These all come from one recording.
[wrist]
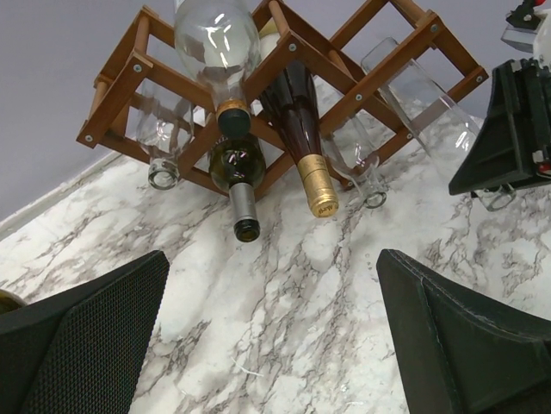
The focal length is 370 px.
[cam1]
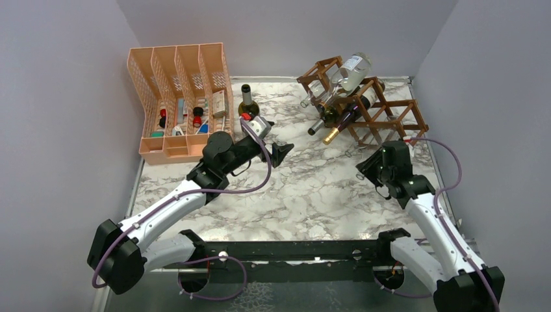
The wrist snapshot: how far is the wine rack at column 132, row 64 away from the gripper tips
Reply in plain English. The gap from the gripper tips to the wine rack at column 132, row 64 is around 30.1 cm.
